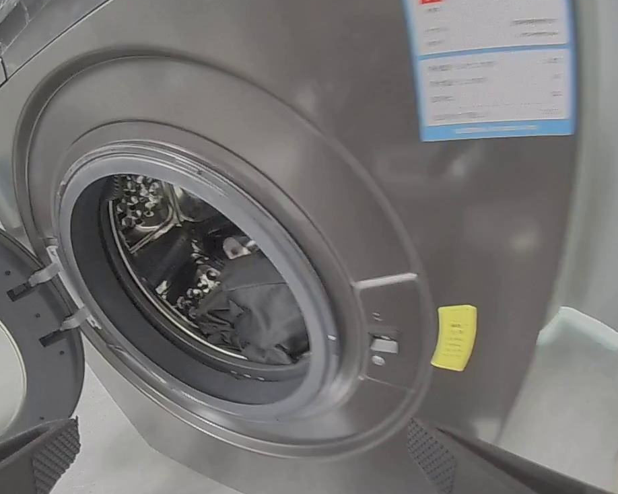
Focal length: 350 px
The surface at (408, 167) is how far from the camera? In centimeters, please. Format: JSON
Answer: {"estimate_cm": 16.2}
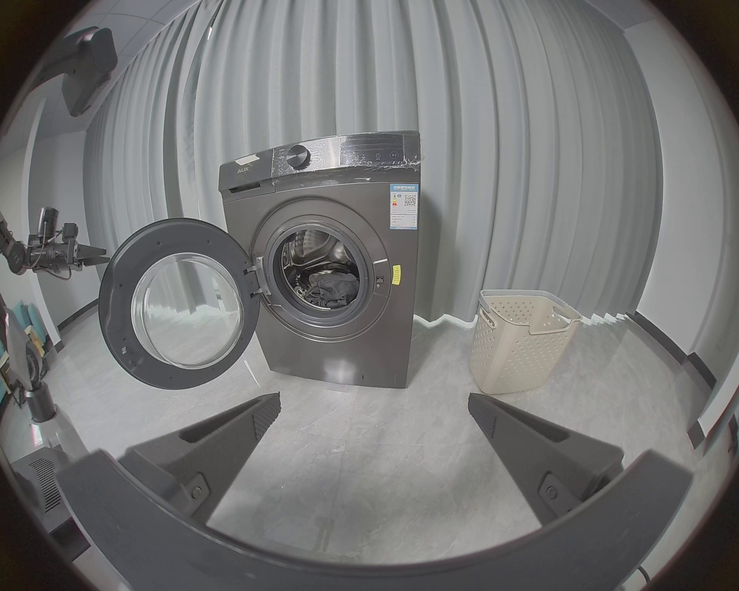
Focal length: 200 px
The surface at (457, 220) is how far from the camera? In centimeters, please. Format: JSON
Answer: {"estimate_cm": 95.7}
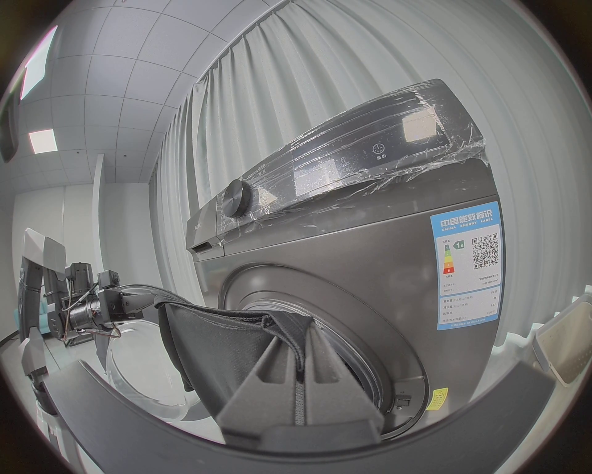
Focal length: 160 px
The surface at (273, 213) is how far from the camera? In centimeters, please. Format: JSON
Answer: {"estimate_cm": 19.5}
